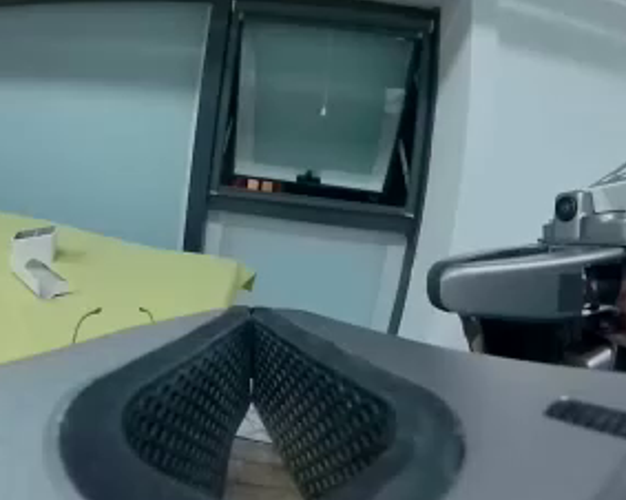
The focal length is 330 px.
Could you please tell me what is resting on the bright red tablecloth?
The cloth is actually yellow-green; a small white box-like object and what look like thin dark wires are on it.

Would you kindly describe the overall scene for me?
The view looks past dark, textured gripper fingers toward a room with pale walls and a dark-framed window. On the left is a surface covered in a plain cloth with a small white object on it. On the right is a piece of grey and black robotic equipment with a camera on top.

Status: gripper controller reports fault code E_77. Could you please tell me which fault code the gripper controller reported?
E_77

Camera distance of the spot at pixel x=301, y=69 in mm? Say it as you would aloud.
one thousand three hundred thirty-three millimetres

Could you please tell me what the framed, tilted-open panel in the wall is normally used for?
It is a window, normally used to let in light and fresh air.

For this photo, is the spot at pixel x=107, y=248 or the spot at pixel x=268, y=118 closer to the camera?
the spot at pixel x=107, y=248

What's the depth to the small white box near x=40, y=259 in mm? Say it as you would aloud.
seven hundred thirty millimetres

